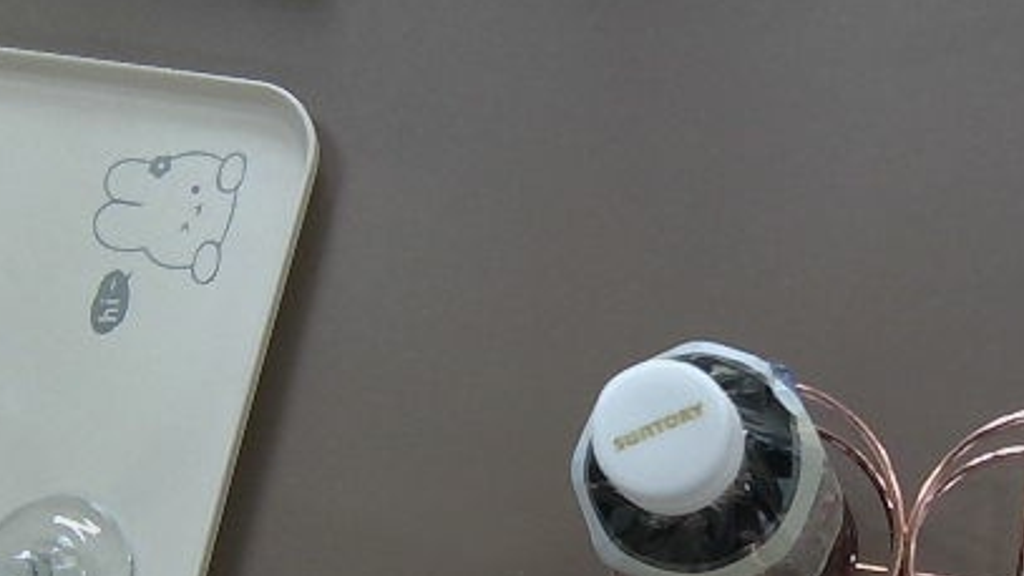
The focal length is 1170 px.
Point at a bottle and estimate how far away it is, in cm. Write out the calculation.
Pixel: (703, 479)
Endpoints: (593, 545), (825, 453)
Span in pixels = √((825 − 593)² + (545 − 453)²) = 250 px
Real span ≈ 6.6 cm
Distance = focal length × real span / span in pixels = 1170 × 6.6 / 250 = 30.9 cm
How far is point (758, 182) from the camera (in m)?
0.48
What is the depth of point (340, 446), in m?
0.48
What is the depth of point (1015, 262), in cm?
46.6
